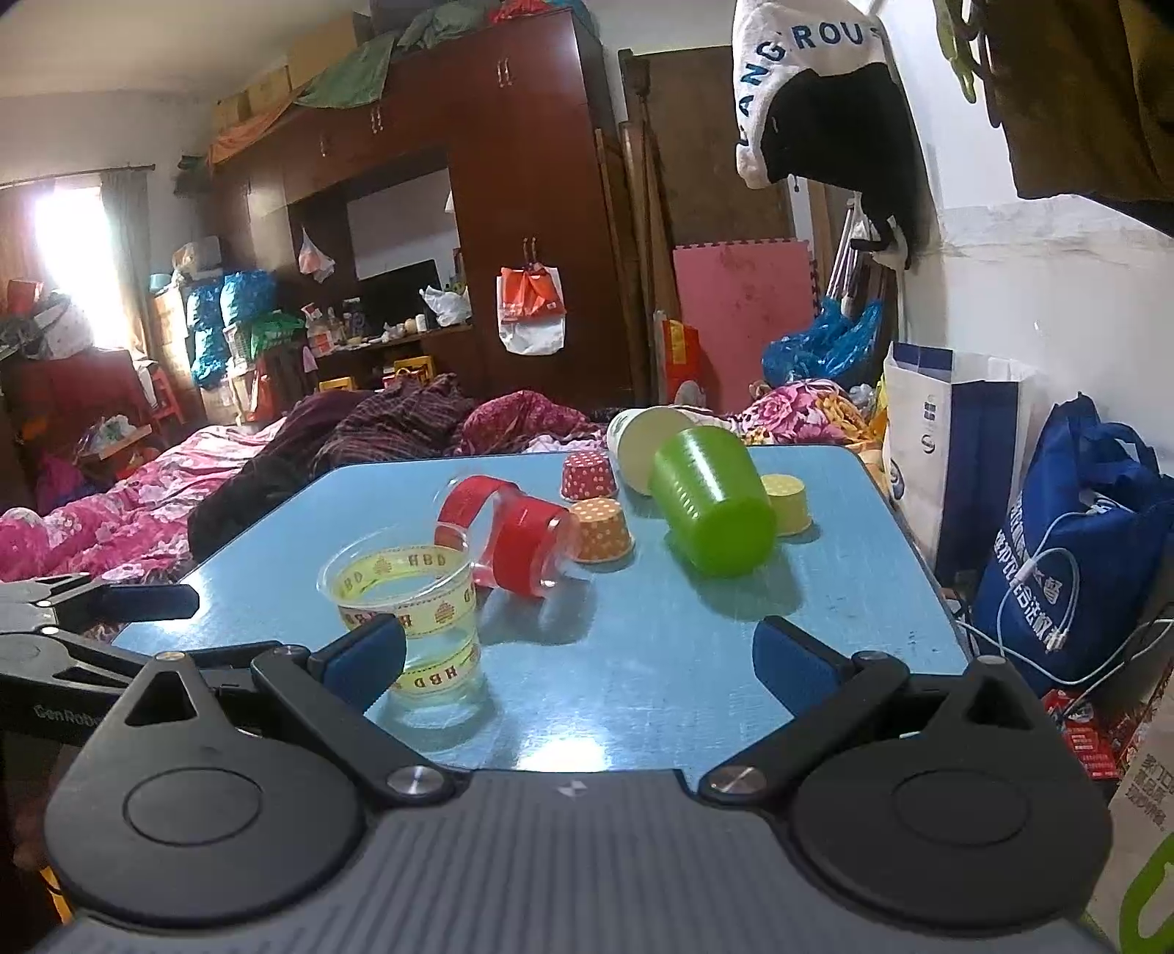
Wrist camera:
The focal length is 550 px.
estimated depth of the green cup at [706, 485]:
31.7 centimetres
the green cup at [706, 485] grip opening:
6.2 centimetres
